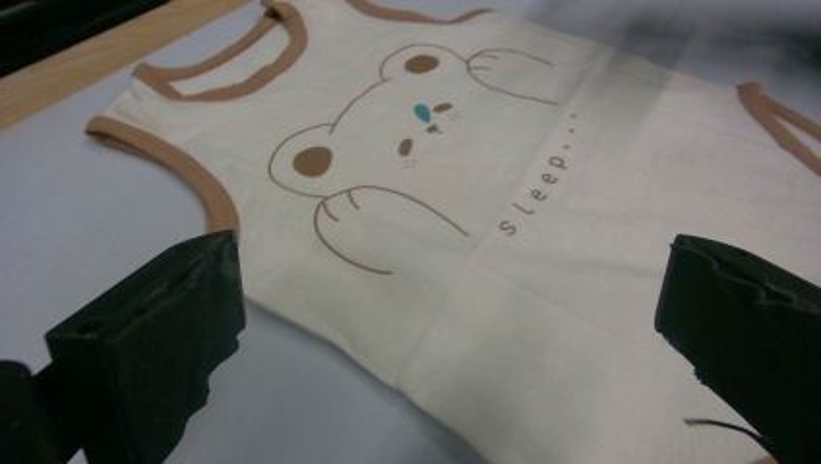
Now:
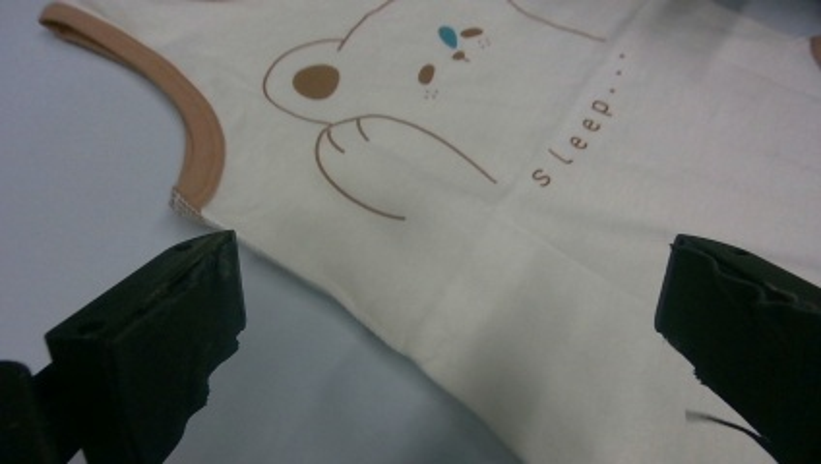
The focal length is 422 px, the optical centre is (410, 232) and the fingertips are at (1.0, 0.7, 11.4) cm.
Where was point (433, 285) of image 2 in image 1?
[418, 328]
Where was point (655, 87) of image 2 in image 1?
[603, 140]
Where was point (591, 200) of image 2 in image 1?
[552, 243]
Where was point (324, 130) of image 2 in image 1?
[321, 203]
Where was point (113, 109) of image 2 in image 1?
[145, 199]
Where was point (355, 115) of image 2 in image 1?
[346, 187]
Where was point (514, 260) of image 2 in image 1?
[486, 301]
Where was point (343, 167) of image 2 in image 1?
[338, 233]
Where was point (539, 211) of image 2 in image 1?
[506, 257]
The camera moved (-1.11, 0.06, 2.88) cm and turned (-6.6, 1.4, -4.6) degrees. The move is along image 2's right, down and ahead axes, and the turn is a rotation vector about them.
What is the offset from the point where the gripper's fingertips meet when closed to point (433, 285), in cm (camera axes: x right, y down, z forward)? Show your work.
In image 1: (418, 328)
Lens distortion: small
Corrected for the turn = (418, 328) rotated by (6.6, -1.4, 4.6) degrees = (402, 278)
Disparity in x = 402 - 433 = -31 px
Pixels from centre = 402 - 410 = -8 px
Depth = (focal length * move right - pixels from centre * move ahead) / disparity = (422 * (-1.11) - (-8) * 2.88) / (-31) = (-468.42 - (-23.04)) / (-31) = -445.38 / (-31) = 14.4 cm
Right of the camera = (x - centre x) * depth / focal length = (433 - 410) * 14.4 / 422 = 0.8 cm
Down from the camera = (y - centre y) * depth / focal length = (285 - 232) * 14.4 / 422 = 1.8 cm
Offset = (right, down, depth) - fingertips = (0.8, 1.8, 14.4) - (1.0, 0.7, 11.4) = (-0.2, 1.1, 3.0) cm
Would the fingertips close on that exact spot? no
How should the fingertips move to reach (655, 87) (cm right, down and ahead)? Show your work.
In image 1: (603, 140)
Lens distortion: small
Corrected for the turn = (603, 140) rotated by (6.6, -1.4, 4.6) degrees = (605, 105)
Disparity in x = 605 - 655 = -50 px
Pixels from centre = 605 - 410 = 195 px
Depth = (focal length * move right - pixels from centre * move ahead) / disparity = (422 * (-1.11) - 195 * 2.88) / (-50) = (-468.42 - 561.6) / (-50) = -1030.02 / (-50) = 20.6 cm
Right of the camera: about 12.1 cm
Down from the camera: about -7.2 cm
Offset = (right, down, depth) - fingertips = (12.1, -7.2, 20.6) - (1.0, 0.7, 11.4) = (11.1, -7.9, 9.2) cm
Would the fingertips close on that exact spot? no
